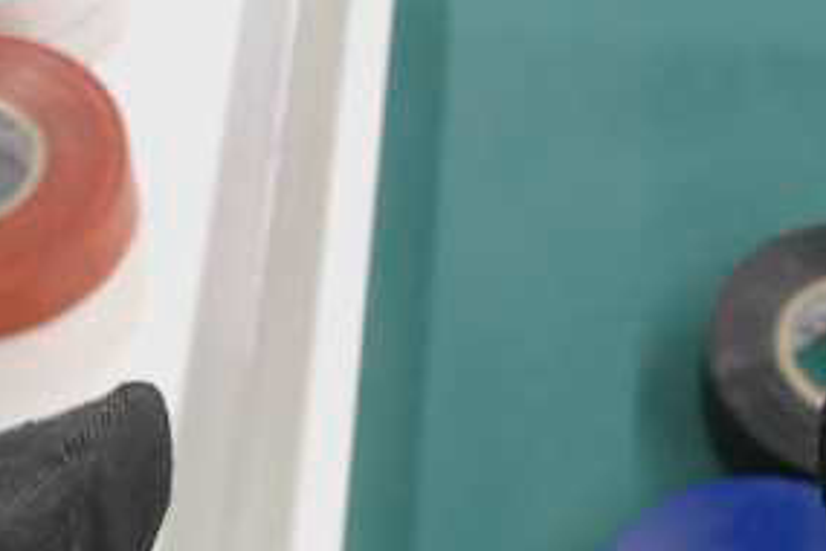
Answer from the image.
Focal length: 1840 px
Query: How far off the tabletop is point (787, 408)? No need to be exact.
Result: Its height is 18 mm.
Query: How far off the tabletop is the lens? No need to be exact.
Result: The camera is at 350 mm.
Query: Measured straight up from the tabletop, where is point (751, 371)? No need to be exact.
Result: It's 18 mm up.
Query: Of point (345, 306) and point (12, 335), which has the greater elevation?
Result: It's point (345, 306).
